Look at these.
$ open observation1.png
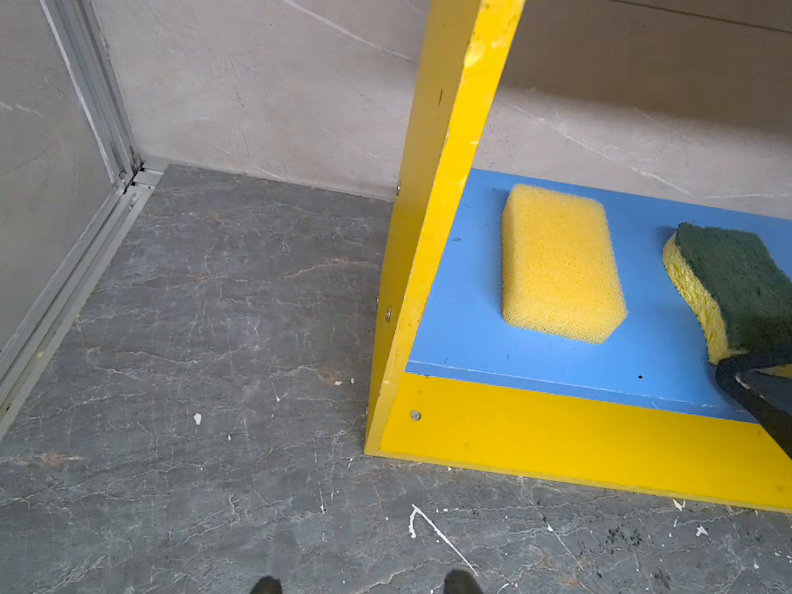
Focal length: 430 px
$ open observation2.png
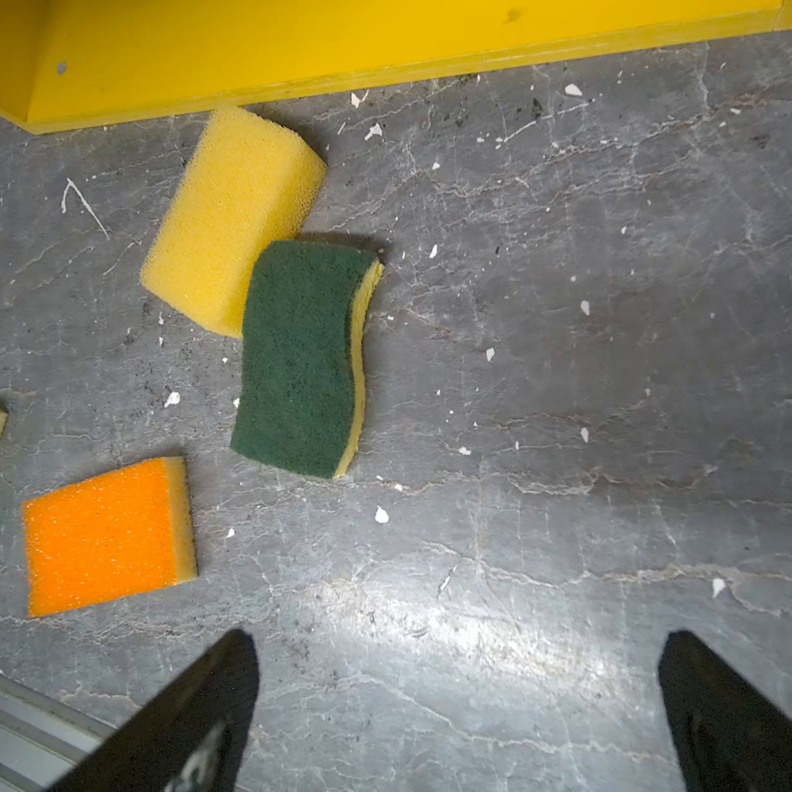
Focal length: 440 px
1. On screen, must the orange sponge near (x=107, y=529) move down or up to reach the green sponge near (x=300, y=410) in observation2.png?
up
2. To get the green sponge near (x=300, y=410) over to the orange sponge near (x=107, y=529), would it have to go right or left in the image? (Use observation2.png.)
left
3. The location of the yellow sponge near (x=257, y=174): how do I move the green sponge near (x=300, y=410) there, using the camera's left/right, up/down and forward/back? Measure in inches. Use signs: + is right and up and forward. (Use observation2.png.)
(-1.3, 4.8, 0.9)
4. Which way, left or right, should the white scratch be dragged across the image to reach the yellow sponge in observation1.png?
right
